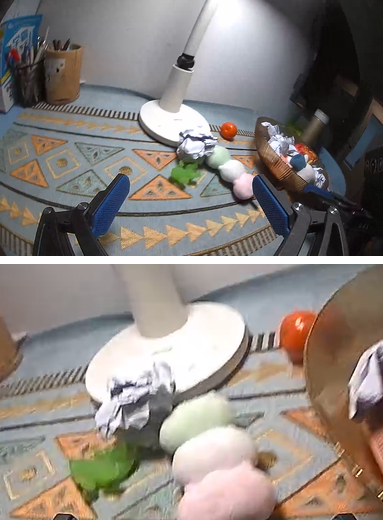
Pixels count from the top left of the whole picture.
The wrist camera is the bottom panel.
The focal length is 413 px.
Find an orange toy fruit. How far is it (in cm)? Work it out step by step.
Position in the image: (295, 328)
Edges: (287, 359), (300, 309)
Apparent span = √((300 − 287)² + (359 − 309)²) = 52 px
Real span ≈ 4.1 cm
Depth = focal length × real span ÷ apparent span = 413 × 4.1 ÷ 52 = 32.6 cm
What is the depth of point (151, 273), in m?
0.360
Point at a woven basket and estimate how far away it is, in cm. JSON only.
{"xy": [357, 314], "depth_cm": 24.6}
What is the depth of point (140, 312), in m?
0.385
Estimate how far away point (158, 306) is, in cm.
38.0
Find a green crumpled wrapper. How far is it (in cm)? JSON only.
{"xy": [103, 468], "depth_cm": 28.3}
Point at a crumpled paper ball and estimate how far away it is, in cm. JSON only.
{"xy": [134, 400], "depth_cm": 27.1}
